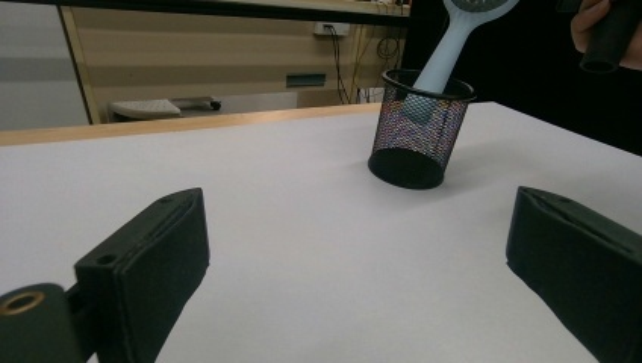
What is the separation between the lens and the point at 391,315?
0.645ft

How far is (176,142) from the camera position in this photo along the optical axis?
361 millimetres

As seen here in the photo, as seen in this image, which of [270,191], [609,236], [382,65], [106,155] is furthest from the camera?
[382,65]

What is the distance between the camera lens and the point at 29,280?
7.50 inches

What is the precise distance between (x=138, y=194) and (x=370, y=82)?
166.1cm

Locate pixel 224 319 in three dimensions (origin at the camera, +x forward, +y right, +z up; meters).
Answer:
(0.183, -0.054, -0.077)

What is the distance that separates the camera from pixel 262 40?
1.406 meters

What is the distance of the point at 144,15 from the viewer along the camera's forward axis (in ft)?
3.791

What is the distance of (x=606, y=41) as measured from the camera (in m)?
0.250

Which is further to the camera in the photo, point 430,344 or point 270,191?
point 270,191

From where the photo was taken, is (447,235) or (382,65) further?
(382,65)

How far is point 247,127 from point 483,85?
3.477 ft

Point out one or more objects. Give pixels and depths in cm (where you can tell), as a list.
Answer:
- mesh cup [420, 127]
- brush handle [447, 52]: 30.6 cm

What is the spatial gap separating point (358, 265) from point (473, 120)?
419 mm

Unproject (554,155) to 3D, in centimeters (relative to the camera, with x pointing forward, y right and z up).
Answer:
(44.9, 32.1, 3.7)

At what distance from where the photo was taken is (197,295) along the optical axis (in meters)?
0.193

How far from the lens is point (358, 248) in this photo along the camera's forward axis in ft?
0.801

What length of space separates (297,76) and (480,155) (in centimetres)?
128.6
